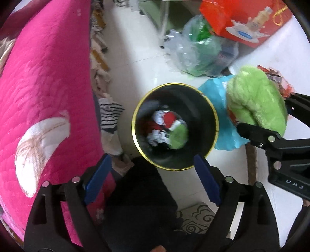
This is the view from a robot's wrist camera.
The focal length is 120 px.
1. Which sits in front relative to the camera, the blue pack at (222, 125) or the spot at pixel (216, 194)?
The spot at pixel (216, 194).
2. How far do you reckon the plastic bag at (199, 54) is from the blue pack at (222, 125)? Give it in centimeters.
About 30.5 centimeters.
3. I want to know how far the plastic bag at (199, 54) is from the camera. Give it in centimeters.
About 37.4 centimeters.
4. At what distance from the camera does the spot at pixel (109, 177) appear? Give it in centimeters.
About 26.4 centimeters.
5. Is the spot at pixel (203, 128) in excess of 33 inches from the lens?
No.
